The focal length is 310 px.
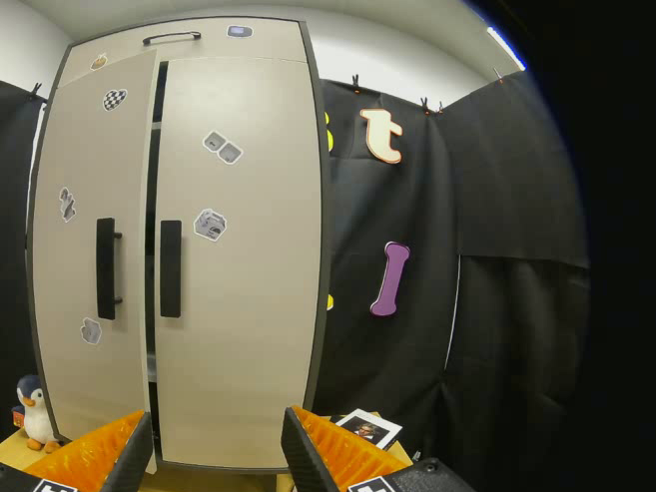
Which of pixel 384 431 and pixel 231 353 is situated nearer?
pixel 231 353

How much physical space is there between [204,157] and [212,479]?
2.303 feet

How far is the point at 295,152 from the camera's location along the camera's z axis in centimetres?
43.3

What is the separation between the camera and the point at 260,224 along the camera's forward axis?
40.8cm

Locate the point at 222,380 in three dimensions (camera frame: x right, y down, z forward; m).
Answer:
(-0.145, 0.220, 0.377)

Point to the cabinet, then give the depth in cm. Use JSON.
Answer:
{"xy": [178, 247], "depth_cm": 36.1}

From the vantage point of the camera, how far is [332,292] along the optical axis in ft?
3.322

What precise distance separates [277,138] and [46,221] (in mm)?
397

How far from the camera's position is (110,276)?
1.027ft

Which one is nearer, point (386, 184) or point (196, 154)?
point (196, 154)

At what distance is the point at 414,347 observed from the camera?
1101 millimetres

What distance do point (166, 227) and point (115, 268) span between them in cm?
9.5

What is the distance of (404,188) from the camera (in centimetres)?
113.3

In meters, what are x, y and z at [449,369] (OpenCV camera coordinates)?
(0.588, 0.525, 1.117)

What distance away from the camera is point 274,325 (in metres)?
0.405

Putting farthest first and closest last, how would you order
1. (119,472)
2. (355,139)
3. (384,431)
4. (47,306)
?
(355,139)
(384,431)
(47,306)
(119,472)

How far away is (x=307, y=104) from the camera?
44.9 cm

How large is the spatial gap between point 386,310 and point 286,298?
735mm
